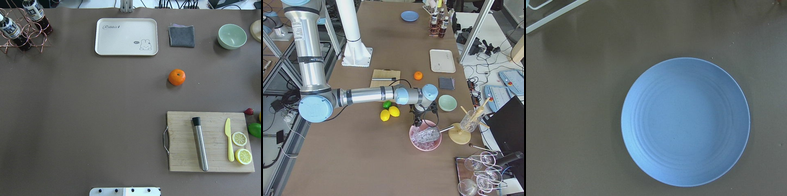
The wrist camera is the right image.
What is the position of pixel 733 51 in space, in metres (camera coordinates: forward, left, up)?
(0.362, -0.147, 0.091)

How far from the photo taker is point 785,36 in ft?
1.18

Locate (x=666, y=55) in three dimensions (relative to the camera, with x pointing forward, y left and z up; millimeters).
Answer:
(364, -18, 84)

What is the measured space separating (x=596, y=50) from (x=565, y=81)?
0.09 metres

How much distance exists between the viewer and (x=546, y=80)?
36.6 centimetres

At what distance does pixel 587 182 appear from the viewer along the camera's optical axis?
360 mm

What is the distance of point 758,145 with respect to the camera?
358mm

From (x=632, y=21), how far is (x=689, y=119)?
217 millimetres

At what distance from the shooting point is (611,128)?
1.190 ft

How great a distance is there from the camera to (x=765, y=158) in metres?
0.36

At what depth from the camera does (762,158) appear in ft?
1.17

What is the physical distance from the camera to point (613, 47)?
36.6 centimetres

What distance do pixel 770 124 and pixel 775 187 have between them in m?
0.12

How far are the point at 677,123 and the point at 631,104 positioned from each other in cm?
9.3

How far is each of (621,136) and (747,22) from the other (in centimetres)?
32.4

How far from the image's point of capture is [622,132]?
340 mm

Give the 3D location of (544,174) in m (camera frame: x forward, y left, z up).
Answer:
(0.362, 0.215, -0.144)

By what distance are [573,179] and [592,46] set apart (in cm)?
25.7
